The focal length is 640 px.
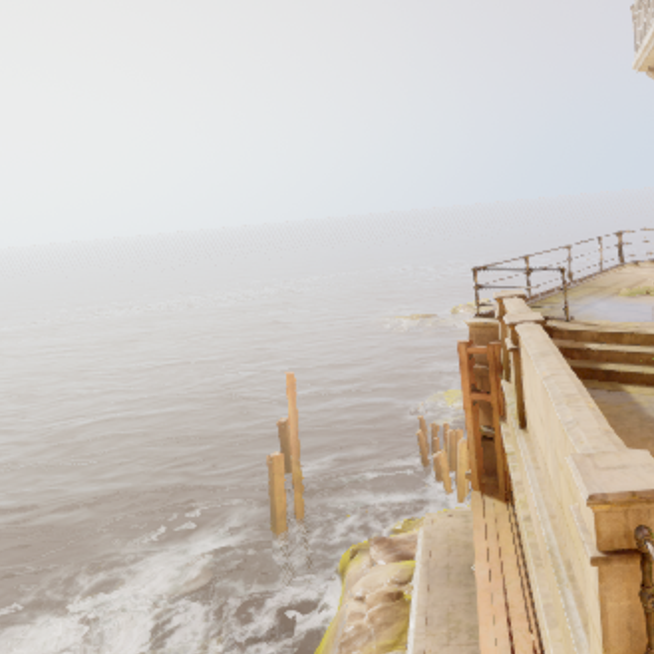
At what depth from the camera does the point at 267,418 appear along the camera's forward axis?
38064mm

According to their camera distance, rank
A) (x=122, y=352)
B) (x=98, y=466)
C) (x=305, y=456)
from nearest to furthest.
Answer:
(x=305, y=456)
(x=98, y=466)
(x=122, y=352)

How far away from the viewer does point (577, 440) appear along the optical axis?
14.6 ft

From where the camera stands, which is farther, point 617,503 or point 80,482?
point 80,482

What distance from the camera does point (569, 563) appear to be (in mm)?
5636

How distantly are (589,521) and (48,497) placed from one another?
1232 inches

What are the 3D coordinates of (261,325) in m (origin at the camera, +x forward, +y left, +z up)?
(70.63, 6.39, 0.62)

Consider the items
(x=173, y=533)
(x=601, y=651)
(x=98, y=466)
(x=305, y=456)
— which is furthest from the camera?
(x=98, y=466)

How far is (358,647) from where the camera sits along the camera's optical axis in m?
14.1

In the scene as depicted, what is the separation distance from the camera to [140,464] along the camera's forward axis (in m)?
33.9

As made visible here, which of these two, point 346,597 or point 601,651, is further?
point 346,597

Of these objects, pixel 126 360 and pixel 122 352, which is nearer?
pixel 126 360

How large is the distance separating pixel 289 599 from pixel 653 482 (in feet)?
60.6

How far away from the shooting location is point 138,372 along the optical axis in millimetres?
54845

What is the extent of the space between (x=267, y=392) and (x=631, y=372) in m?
35.7

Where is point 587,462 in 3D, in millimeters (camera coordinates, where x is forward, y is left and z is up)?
(3973, -1682, -857)

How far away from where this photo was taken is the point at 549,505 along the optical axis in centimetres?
667

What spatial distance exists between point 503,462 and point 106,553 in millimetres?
17977

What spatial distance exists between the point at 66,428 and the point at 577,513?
136 ft

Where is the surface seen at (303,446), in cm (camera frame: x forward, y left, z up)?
(3283, 86, -566)

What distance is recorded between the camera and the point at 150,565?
23.6 meters

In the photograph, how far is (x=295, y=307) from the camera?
81.0 meters

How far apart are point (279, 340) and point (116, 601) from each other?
1574 inches
